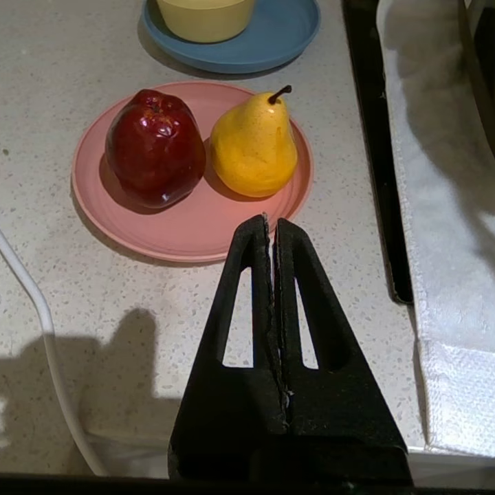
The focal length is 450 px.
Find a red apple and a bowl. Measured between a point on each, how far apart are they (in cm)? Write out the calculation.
Red apple: pixel (155, 152), depth: about 28.9 cm
Bowl: pixel (203, 21), depth: about 42.0 cm
Offset in the image plane: about 15.7 cm
Depth offset = 42.0 - 28.9 = 13.1 cm
Straight-line distance = sqrt(offset in the image plane^2 + depth offset^2) = sqrt(15.7^2 + 13.1^2) = 20.4 cm
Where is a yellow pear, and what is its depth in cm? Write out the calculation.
Position in the image: (252, 139)
Opposite edges: (249, 98), (258, 196)
Apparent size = sqrt((258 - 249)^2 + (196 - 98)^2) = 98 px
True size: about 7.2 cm
Distance from the camera = focal length * true size / apparent size = 450 * 7.2 / 98 = 33.1 cm
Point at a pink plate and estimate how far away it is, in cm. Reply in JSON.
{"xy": [182, 234], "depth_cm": 33.2}
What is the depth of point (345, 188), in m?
0.364
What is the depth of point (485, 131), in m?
0.367
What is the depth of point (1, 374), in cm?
27.8
